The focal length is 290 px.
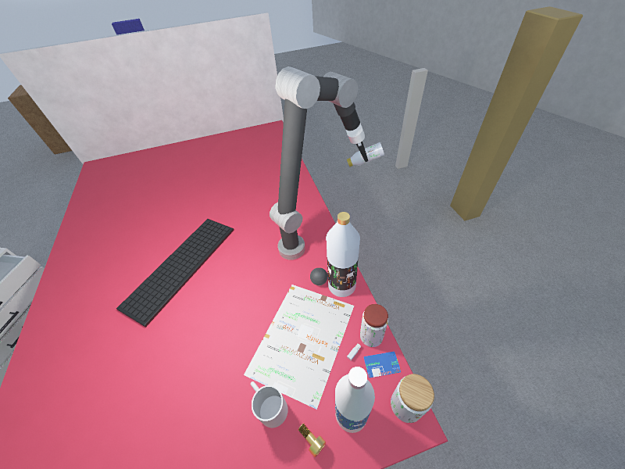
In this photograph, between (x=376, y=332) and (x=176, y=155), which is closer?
(x=376, y=332)

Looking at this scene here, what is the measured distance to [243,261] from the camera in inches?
40.47

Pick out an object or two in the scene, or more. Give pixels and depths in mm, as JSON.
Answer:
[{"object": "bottle", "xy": [354, 400], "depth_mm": 520}, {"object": "ball", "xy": [319, 276], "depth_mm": 905}, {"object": "jar", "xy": [412, 398], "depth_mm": 602}]

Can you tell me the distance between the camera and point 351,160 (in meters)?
1.030

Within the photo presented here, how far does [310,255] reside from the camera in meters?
1.025

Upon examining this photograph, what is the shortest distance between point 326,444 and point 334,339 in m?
0.242

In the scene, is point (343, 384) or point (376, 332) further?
point (376, 332)

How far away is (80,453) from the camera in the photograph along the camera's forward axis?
68.5 cm

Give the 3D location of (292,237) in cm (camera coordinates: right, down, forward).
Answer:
(-6.5, 0.9, 96.0)

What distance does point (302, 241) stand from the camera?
1.026 meters

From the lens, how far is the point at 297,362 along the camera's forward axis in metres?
0.790

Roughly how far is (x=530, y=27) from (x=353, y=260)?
126.8 centimetres

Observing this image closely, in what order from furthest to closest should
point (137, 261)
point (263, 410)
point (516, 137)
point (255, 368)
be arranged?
point (516, 137) → point (137, 261) → point (255, 368) → point (263, 410)

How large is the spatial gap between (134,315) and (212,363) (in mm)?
306

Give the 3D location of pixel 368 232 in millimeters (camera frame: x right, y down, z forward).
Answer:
(360, -13, 1892)

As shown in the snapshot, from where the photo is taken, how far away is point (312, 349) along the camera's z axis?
0.811m

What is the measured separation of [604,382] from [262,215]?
161.1 centimetres

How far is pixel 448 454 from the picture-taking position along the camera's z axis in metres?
1.124
